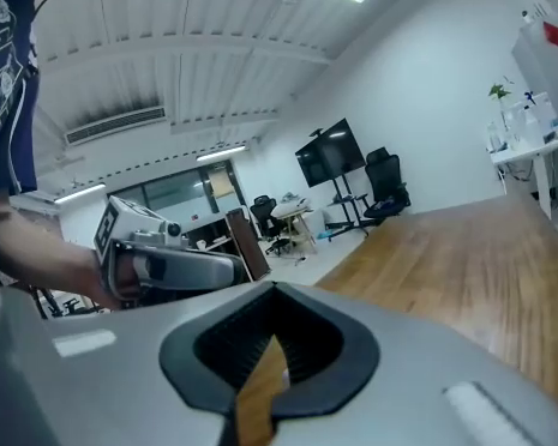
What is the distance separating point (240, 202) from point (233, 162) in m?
1.023

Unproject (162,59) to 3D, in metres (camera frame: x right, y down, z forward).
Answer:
(-1.380, -1.866, 1.372)

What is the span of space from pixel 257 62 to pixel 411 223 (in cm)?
279.6

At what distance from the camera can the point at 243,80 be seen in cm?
229.4

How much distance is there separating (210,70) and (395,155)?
2.750 metres

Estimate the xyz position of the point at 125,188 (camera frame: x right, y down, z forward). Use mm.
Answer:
(-3672, -703, 3498)

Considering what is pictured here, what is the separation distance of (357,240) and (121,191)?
504.9cm

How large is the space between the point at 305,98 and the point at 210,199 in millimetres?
3090

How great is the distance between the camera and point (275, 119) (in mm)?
3605

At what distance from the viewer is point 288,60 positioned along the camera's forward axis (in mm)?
2091

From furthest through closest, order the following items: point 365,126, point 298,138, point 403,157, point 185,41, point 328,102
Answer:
point 298,138, point 328,102, point 365,126, point 403,157, point 185,41

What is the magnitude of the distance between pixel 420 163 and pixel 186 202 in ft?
15.050

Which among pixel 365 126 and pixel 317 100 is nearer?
pixel 365 126

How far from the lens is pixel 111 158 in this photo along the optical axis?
8.715 ft

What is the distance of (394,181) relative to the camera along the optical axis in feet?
6.852

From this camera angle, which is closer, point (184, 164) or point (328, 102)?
point (328, 102)

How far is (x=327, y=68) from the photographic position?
7.534 ft

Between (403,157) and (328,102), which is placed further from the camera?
(328,102)

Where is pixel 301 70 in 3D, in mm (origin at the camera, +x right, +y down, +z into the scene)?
(398, -2519, 2368)

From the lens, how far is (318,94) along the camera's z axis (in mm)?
2619

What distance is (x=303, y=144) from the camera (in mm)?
3318

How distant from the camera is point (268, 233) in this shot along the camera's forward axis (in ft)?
10.792

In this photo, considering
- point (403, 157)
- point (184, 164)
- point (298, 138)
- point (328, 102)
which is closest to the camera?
point (403, 157)
